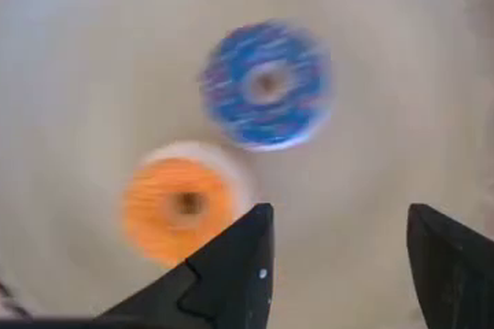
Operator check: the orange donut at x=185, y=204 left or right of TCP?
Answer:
left
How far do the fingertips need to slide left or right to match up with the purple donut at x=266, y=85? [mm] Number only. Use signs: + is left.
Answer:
27
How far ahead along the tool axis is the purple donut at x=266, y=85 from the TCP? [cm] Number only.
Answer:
7.3
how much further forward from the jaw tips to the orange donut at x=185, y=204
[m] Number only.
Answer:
0.060
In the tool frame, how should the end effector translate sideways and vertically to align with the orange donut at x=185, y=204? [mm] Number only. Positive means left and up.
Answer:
(59, -24)
